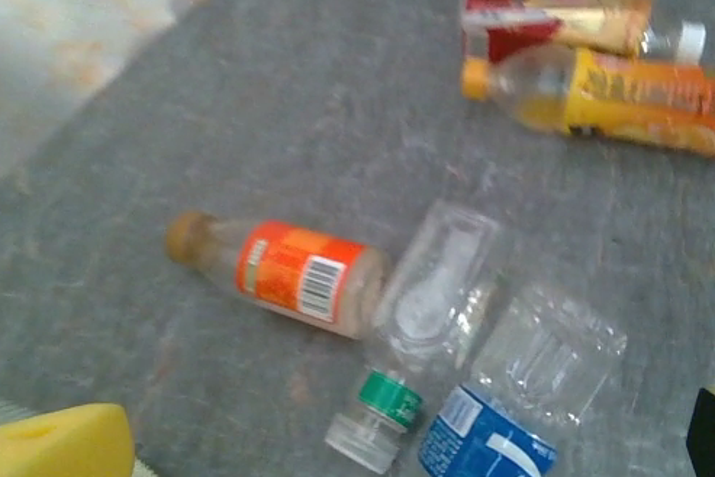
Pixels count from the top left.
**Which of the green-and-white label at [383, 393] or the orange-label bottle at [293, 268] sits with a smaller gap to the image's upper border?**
The orange-label bottle

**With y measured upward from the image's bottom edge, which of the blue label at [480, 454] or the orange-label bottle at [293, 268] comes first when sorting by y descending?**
The orange-label bottle

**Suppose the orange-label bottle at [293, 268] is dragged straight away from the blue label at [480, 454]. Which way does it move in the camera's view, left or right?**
Left

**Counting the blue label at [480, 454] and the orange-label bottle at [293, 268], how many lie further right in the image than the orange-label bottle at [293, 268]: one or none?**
One

